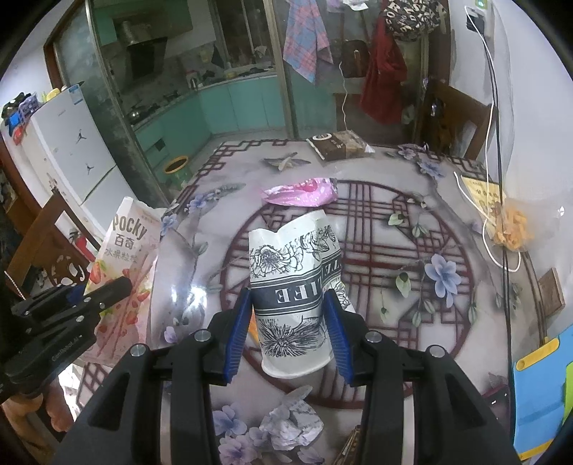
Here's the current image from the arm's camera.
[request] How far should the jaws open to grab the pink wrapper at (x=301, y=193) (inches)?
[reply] About 1.9 in.
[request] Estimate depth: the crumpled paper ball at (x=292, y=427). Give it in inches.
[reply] About 6.5 in.
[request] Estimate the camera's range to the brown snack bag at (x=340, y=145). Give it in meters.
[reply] About 0.511 m.
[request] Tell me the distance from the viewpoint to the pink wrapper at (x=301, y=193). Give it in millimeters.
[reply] About 423 mm.
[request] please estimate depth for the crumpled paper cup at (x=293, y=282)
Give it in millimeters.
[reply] About 106 mm.
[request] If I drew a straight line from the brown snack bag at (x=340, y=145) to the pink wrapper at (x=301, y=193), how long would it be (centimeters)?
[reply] About 20.5 cm.
